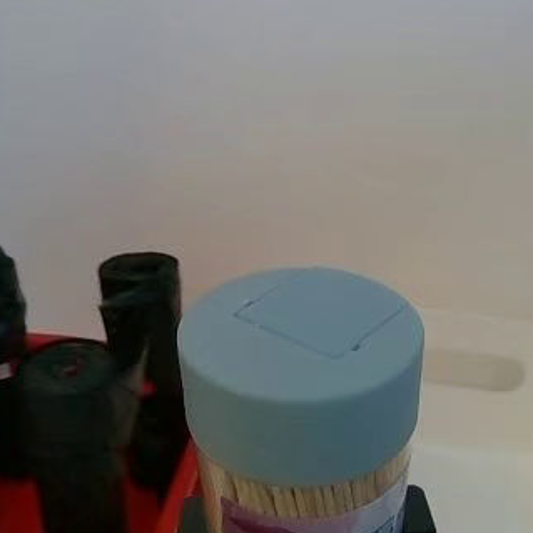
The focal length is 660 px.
How wide must the gripper open to fit around the lid seen at 299,360? Report lengths in cm.
4.2 centimetres.
Camera distance of the lid seen at 299,360? Report lengths in cm.
11.6 centimetres.
